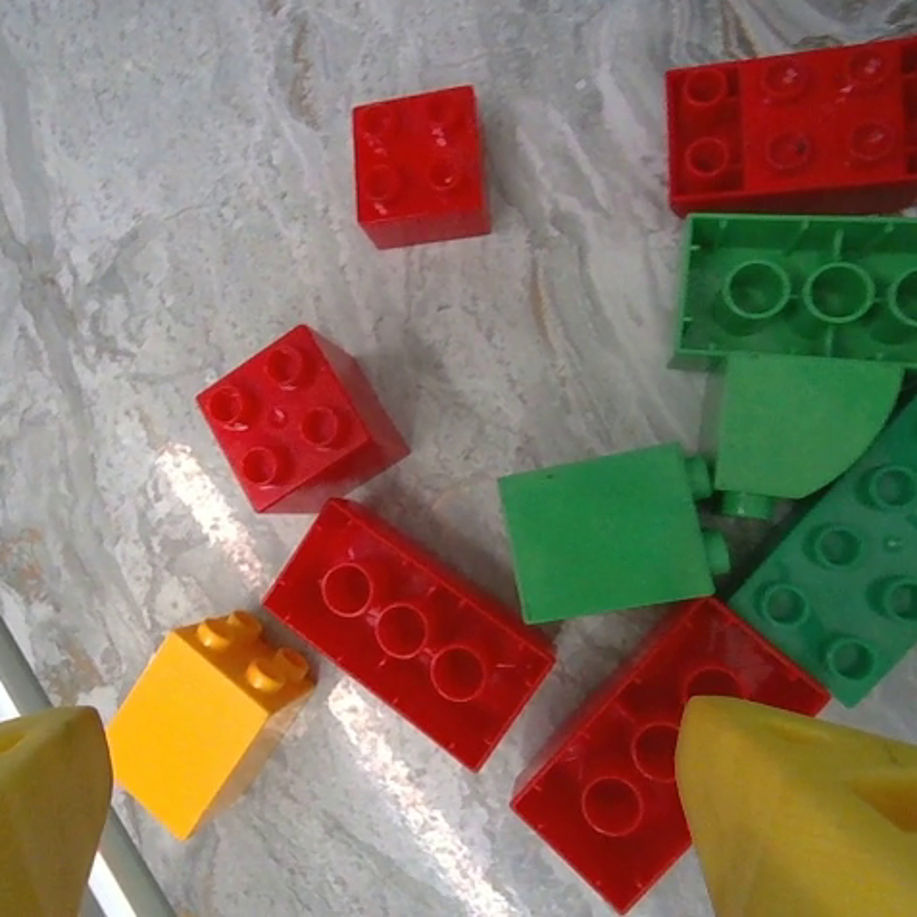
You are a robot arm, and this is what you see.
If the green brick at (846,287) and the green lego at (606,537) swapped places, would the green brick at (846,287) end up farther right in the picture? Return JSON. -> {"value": "no"}
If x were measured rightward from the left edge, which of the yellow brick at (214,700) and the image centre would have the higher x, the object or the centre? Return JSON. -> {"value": "the centre"}
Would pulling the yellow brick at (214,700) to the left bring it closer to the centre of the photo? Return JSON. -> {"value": "no"}
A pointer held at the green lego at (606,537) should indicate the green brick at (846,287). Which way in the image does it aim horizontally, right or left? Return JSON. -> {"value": "right"}
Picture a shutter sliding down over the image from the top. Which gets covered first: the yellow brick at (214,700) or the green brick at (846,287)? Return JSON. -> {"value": "the green brick"}
